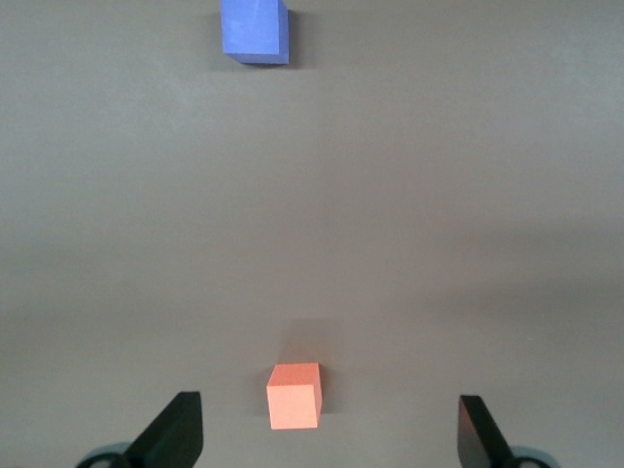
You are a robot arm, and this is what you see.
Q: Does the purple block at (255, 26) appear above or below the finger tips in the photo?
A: above
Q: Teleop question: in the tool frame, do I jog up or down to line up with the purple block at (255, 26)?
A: up
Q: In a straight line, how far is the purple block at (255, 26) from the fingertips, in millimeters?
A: 422
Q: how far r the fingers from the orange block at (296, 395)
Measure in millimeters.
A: 417
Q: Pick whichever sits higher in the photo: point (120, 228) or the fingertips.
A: point (120, 228)
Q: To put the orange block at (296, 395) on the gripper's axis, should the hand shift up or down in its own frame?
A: down
